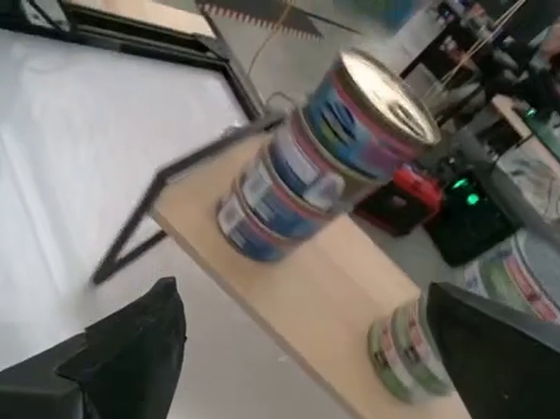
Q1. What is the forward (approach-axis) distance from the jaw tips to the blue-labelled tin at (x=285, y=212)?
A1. 19 centimeters from the fingertips.

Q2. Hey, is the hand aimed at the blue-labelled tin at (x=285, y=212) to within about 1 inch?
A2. no

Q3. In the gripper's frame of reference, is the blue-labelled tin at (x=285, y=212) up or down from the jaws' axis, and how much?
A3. Shift 4 centimeters down.

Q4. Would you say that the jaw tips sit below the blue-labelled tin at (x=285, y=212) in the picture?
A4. Yes.

